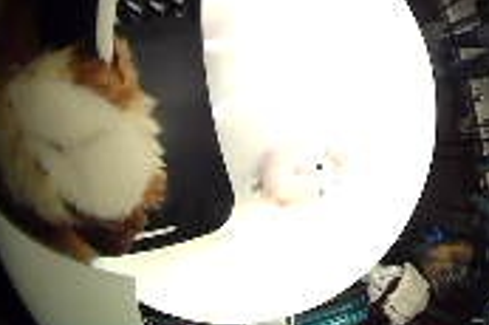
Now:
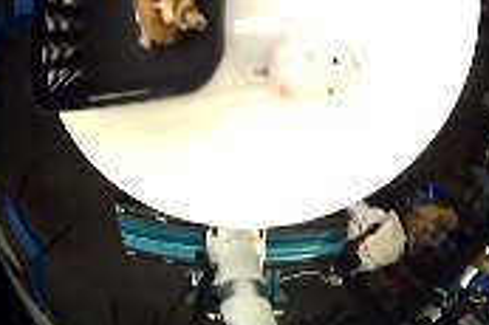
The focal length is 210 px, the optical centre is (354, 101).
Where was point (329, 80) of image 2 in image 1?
[318, 183]
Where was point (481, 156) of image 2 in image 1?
[474, 184]
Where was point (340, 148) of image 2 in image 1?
[341, 230]
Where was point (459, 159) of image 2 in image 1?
[455, 191]
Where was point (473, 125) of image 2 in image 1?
[457, 157]
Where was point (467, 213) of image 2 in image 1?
[480, 237]
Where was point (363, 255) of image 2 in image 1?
[391, 313]
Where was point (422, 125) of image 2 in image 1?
[408, 186]
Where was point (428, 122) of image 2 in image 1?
[412, 182]
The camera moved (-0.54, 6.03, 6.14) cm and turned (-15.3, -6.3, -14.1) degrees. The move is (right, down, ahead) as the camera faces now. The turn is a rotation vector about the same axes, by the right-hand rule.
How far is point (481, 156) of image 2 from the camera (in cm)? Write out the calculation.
Same point in image 1: (474, 184)
Lens distortion: too large to triangulate
Depth by eye ≈ 219.0 cm
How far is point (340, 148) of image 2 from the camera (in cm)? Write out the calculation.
Same point in image 1: (341, 230)
Lens distortion: too large to triangulate
Depth by eye ≈ 41.3 cm
